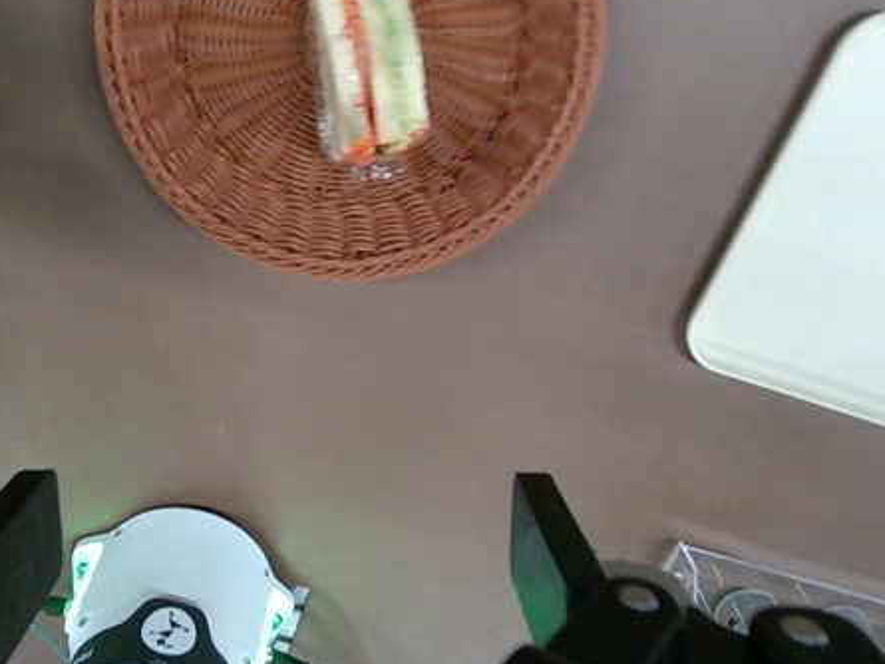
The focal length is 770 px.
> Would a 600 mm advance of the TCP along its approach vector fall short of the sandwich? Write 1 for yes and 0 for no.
0
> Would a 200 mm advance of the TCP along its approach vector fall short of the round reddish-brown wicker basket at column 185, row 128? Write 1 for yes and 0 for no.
1
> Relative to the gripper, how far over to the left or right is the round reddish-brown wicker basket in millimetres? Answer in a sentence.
The lateral move that lines the hand up with the round reddish-brown wicker basket is 92 mm left.
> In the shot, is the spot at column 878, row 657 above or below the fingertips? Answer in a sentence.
In the shot, the spot at column 878, row 657 is below the fingertips.
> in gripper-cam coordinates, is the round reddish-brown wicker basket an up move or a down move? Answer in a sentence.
In the camera picture, the vertical way to aim at the round reddish-brown wicker basket is up.
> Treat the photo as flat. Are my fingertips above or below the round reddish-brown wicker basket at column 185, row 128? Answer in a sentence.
In the photo, the fingertips are below the round reddish-brown wicker basket at column 185, row 128.
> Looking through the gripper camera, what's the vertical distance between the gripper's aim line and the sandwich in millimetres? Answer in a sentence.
The TCP, moving up or down in the tool frame to center on the sandwich, needs to go 115 mm up.
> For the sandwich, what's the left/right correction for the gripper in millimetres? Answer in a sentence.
The lateral shift required before the jaws line up with the sandwich is 24 mm right.
